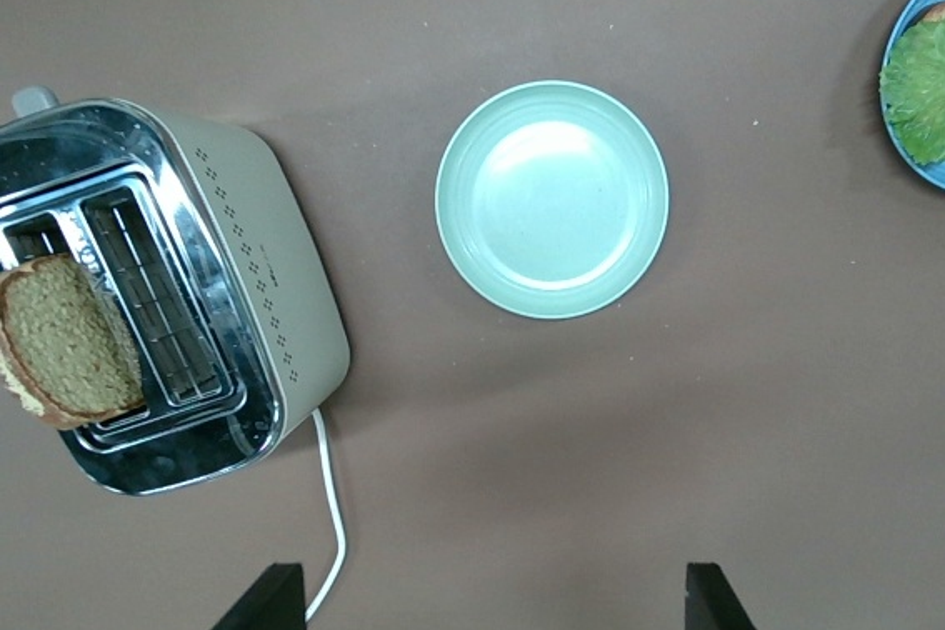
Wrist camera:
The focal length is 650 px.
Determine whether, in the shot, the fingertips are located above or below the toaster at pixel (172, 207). below
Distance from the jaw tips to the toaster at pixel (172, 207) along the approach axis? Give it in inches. 10 in
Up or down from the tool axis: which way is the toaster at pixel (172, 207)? up
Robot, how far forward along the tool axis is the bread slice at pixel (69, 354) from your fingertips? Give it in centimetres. 23 cm
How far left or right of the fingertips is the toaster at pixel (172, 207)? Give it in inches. left by 9 in
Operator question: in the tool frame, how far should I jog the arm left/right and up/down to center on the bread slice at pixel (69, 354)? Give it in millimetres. left by 281 mm, then up by 28 mm
